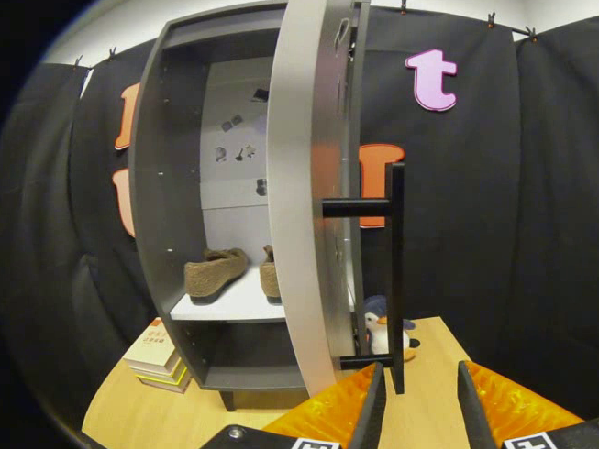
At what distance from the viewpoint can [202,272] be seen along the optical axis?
1.711 ft

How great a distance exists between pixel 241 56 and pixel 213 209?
0.439m

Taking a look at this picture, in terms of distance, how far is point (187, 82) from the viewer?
575 mm

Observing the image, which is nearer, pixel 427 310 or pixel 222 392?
pixel 222 392

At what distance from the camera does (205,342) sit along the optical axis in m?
0.613

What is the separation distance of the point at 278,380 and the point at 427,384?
0.331 metres

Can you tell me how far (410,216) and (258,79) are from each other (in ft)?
2.066

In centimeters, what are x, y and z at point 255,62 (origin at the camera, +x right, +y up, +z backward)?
(-15.9, 46.9, -67.8)

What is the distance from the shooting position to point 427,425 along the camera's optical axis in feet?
1.352

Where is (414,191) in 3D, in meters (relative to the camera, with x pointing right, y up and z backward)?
(0.334, 0.114, -0.840)

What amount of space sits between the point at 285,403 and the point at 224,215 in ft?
1.682

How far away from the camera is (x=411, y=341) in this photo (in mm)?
711

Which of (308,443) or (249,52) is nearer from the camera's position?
(308,443)

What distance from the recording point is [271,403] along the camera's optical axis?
556mm

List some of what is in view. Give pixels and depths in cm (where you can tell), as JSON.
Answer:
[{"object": "cabinet door", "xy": [305, 175]}, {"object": "white shelf", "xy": [232, 306], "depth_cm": 51.3}, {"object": "small toy", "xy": [381, 329]}, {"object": "bare table", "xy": [425, 441], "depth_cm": 36.9}]

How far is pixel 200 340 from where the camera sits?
589mm

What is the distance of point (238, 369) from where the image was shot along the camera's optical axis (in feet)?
1.823

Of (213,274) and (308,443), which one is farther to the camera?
(213,274)
